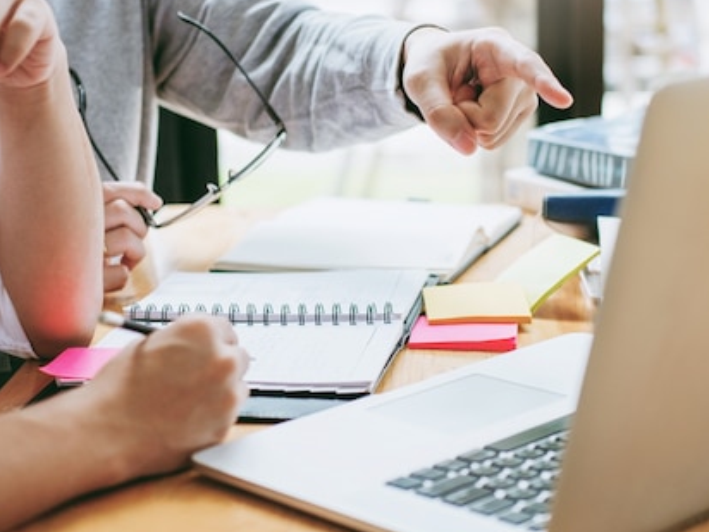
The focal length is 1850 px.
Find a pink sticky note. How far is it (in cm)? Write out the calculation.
Pixel: (463, 336)
Edges: (408, 338), (515, 336)
Size in pixels = √((515 - 408)² + (338 - 336)²) = 107 px
Real size ≈ 7.2 cm
Distance from the camera = focal length · real size / size in pixels = 1850 · 7.2 / 107 = 124.5 cm
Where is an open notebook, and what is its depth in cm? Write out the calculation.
Pixel: (372, 235)
Edges: (214, 266), (517, 224)
Size in pixels = √((517 - 214)² + (266 - 224)²) = 306 px
Real size ≈ 24.5 cm
Distance from the camera = focal length · real size / size in pixels = 1850 · 24.5 / 306 = 148.1 cm
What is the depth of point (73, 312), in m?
1.27
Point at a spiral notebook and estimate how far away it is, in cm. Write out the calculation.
Pixel: (300, 321)
Edges: (128, 307), (406, 334)
Size in pixels = √((406 - 128)² + (334 - 307)²) = 279 px
Real size ≈ 19.6 cm
Distance from the camera = focal length · real size / size in pixels = 1850 · 19.6 / 279 = 130.0 cm
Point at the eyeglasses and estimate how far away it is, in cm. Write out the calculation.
Pixel: (210, 186)
Edges: (95, 154), (283, 126)
Size in pixels = √((283 - 95)² + (154 - 126)²) = 190 px
Real size ≈ 15.8 cm
Distance from the camera = focal length · real size / size in pixels = 1850 · 15.8 / 190 = 153.8 cm
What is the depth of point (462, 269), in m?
1.41
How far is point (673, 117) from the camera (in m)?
0.90
